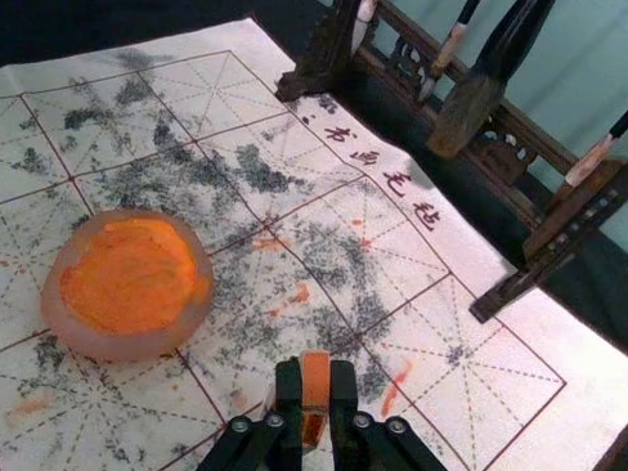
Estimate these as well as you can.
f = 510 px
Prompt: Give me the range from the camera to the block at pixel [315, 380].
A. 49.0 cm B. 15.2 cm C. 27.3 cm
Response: B

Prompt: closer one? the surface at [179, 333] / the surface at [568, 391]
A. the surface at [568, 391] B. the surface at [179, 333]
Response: B

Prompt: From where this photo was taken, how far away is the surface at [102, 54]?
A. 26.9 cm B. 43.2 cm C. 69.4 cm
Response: B

